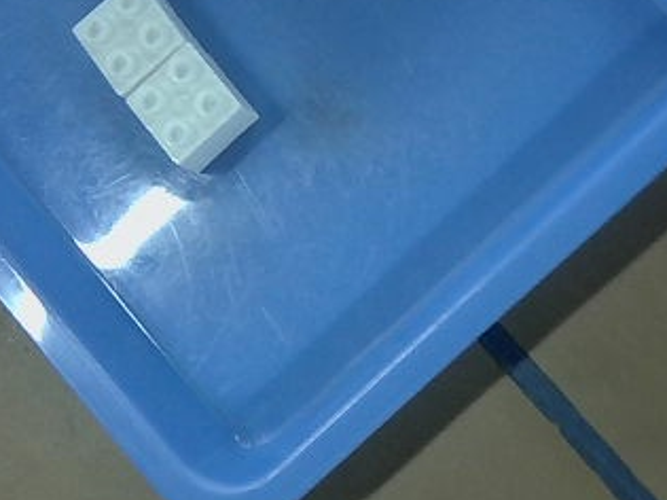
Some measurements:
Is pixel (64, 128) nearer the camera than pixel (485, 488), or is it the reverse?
Pixel (485, 488)

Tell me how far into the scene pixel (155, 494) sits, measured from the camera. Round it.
15 inches

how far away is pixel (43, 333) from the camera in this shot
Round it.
14 inches

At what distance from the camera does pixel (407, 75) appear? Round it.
14 inches

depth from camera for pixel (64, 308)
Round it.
15 inches

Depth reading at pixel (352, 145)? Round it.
14 inches

